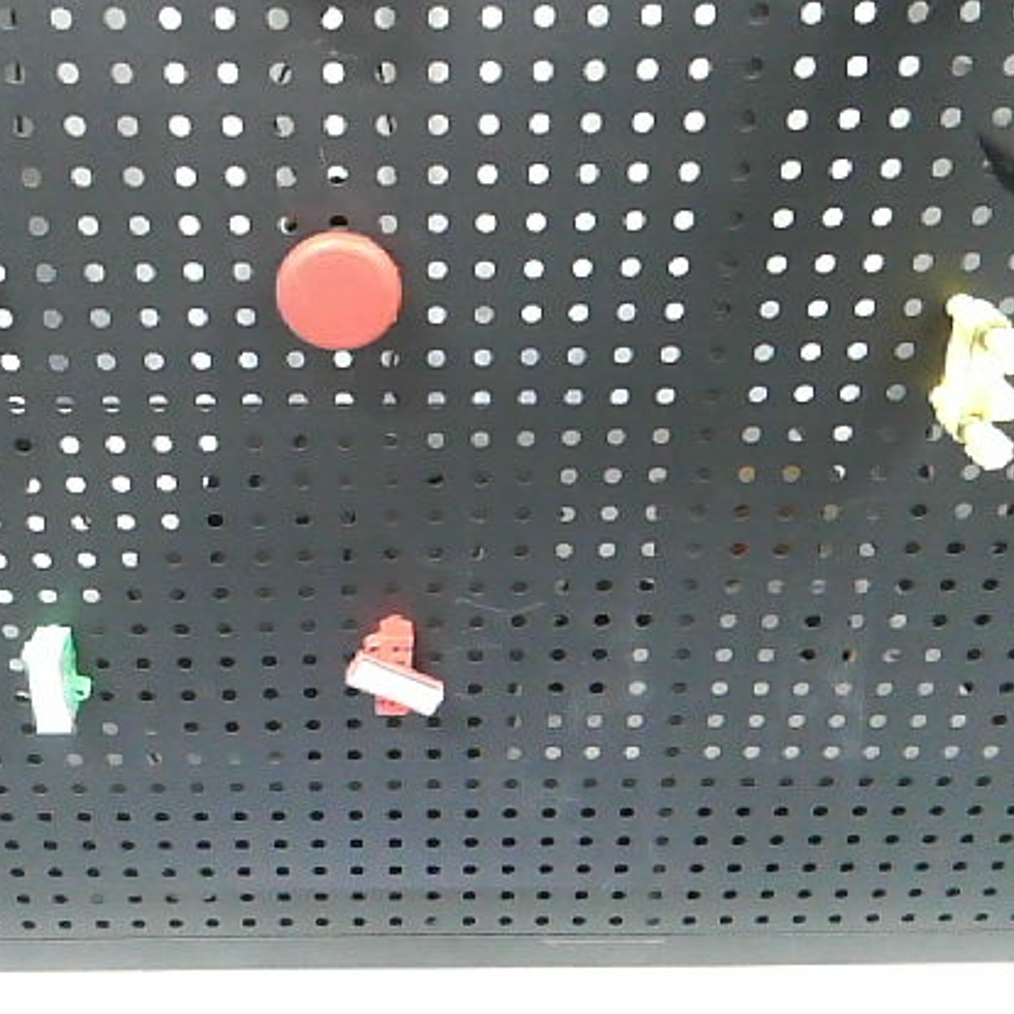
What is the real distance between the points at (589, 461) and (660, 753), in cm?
13.8
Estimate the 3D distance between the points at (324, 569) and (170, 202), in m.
0.145
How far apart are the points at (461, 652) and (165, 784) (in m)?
0.135
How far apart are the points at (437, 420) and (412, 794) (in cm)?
17.1
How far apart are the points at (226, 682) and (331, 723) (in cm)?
4.5
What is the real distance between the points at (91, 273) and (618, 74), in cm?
17.7
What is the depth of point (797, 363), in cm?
41.0
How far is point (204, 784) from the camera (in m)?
0.489
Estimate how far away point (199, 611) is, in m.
0.448
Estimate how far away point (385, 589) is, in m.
0.447
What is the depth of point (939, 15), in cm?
36.1
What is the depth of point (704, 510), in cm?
43.3
